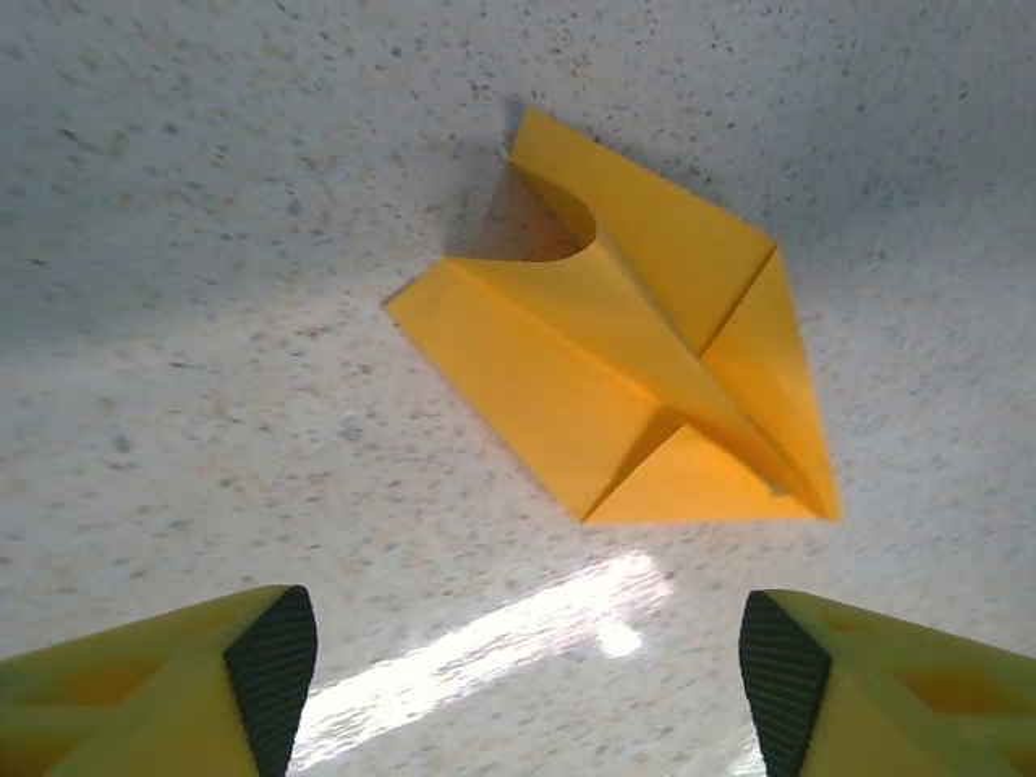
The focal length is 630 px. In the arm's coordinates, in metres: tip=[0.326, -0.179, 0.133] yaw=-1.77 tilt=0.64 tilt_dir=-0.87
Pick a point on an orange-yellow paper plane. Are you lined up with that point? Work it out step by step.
Orange-yellow paper plane: pixel (638, 368)
Spot straight below the gripper: (371, 496)
Gap right in the image: about 0.091 m
Gap up in the image: about 0.043 m
Image right, in the arm's axes = (cos(yaw), sin(yaw)) = (cos(-1.77), sin(-1.77)) = (-0.198, -0.980)
Image up, in the arm's axes = (-sin(yaw), cos(yaw)) = (0.980, -0.198)
Move = gap right * image right + gap up * image up = 0.091 * (-0.198, -0.980) + 0.043 * (0.980, -0.198) = (0.024, -0.098) m
Goal = tip + move = (0.326, -0.179) + (0.024, -0.098) = (0.350, -0.277) m
Distance to move = sqrt(0.024^2 + (-0.098)^2) = 0.101 m
Lined up (within 0.02 m)? 0.101 >= 0.02, so no
